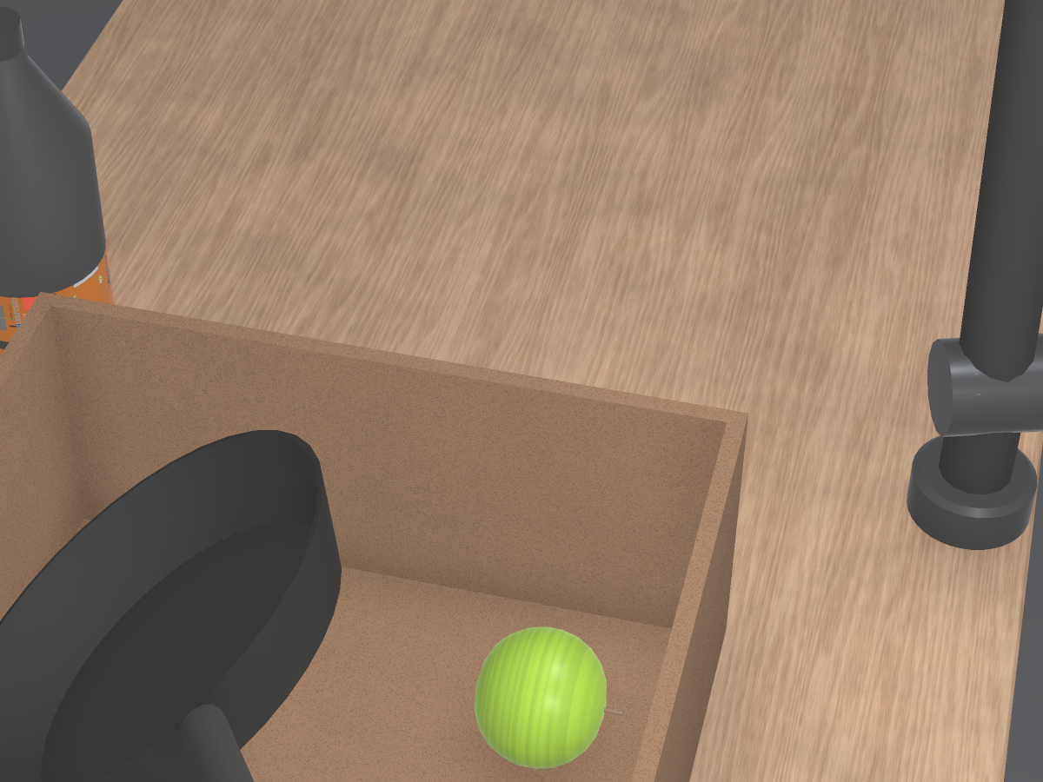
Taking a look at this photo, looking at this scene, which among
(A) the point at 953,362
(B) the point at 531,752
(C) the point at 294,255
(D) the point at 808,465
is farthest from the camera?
(C) the point at 294,255

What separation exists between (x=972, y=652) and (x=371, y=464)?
360 mm

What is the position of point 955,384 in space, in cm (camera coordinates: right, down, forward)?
(24.6, -0.4, 134.3)

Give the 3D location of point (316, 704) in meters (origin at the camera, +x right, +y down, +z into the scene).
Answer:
(-0.114, 0.174, 1.318)

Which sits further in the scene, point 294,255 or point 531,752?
point 294,255

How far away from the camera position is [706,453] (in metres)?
1.266

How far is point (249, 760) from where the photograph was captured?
128.8 cm

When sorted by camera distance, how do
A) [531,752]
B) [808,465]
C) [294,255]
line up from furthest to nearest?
[294,255]
[808,465]
[531,752]

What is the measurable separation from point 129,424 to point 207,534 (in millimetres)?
136

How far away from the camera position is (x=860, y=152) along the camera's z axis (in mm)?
1713

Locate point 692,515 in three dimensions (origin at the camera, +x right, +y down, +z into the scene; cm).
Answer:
(9.4, 6.8, 129.9)

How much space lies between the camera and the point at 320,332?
1.558 m

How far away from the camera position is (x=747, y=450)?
4.853 feet

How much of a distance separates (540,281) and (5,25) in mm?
458

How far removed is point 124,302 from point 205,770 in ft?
2.136

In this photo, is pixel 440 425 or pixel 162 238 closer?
pixel 440 425

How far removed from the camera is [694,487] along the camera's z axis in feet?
4.216

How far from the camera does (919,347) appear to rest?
155.4cm

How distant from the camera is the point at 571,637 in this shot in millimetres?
1267

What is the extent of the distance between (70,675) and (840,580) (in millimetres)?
454

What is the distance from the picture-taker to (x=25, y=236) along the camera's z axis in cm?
131.2

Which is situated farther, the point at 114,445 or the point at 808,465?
the point at 808,465

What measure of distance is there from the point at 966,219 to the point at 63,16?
70.35 inches
